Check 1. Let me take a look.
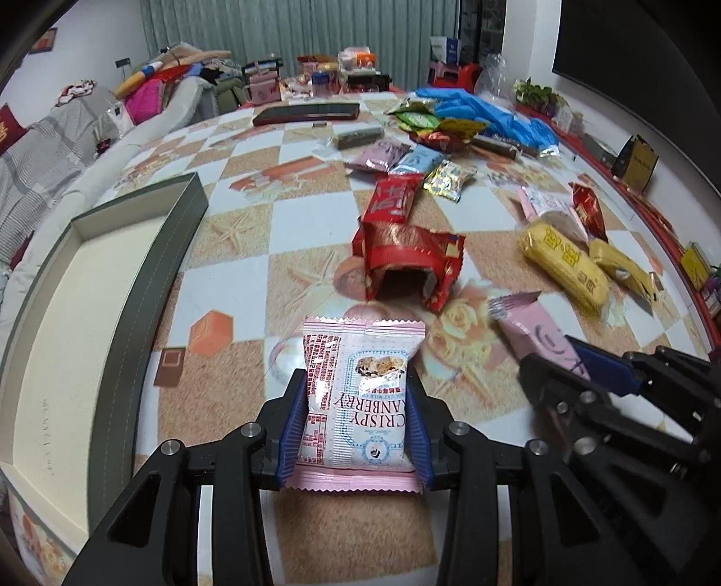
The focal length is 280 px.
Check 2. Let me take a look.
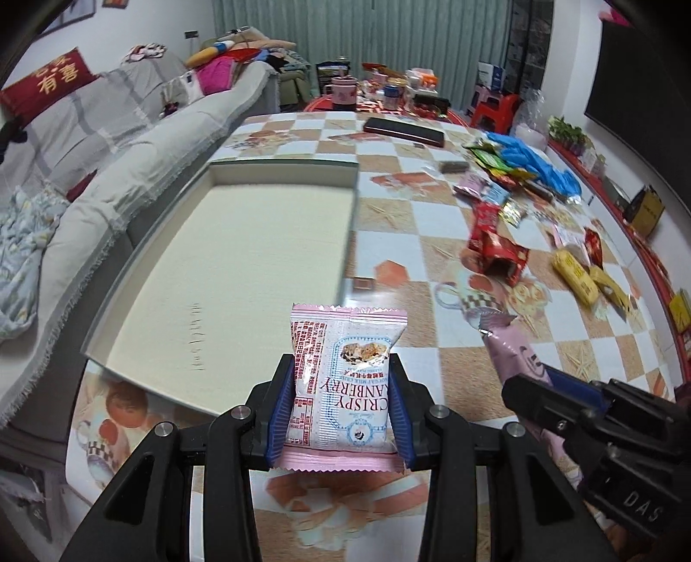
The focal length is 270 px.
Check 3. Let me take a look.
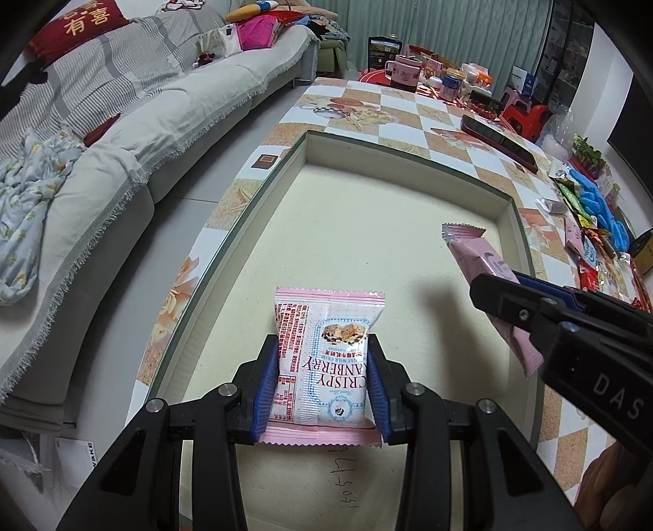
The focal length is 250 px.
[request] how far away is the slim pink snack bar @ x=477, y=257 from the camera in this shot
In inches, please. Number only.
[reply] 4.5
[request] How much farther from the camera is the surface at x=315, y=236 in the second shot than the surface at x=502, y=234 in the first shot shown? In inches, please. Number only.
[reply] 2.9
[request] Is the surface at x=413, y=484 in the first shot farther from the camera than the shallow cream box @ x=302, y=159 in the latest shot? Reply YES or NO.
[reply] NO.
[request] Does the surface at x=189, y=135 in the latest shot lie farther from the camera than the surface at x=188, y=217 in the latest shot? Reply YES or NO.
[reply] NO.
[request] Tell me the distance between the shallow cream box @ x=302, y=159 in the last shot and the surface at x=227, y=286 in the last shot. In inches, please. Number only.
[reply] 5.3
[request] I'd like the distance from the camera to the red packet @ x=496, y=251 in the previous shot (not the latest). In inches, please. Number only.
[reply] 8.6
